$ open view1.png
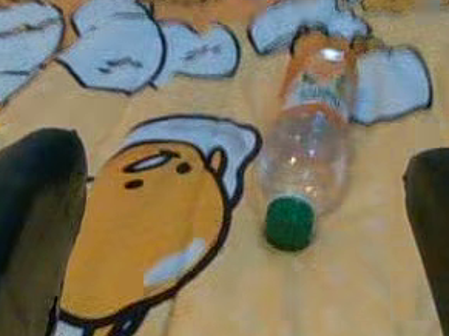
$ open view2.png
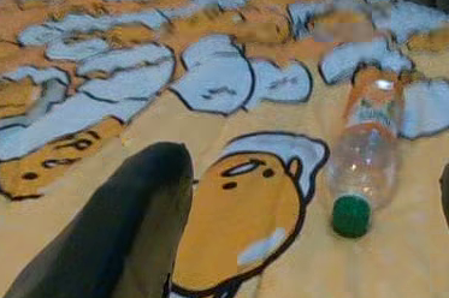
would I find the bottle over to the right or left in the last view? right
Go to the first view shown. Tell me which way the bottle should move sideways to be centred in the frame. left
